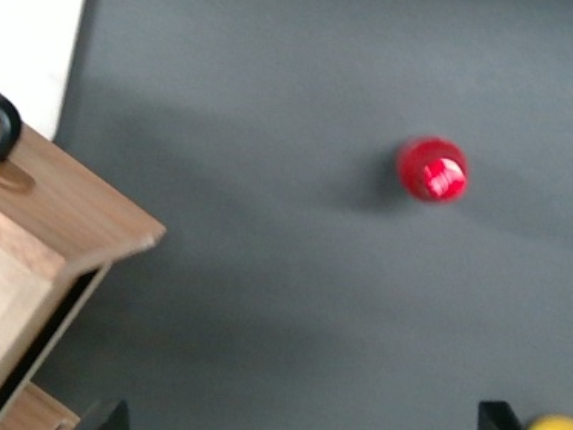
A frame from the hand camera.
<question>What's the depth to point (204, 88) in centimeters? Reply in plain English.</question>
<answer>The distance from the camera to point (204, 88) is 58.1 centimetres.</answer>
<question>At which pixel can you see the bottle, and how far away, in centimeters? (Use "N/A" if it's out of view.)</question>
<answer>(432, 171), 39.4 centimetres</answer>
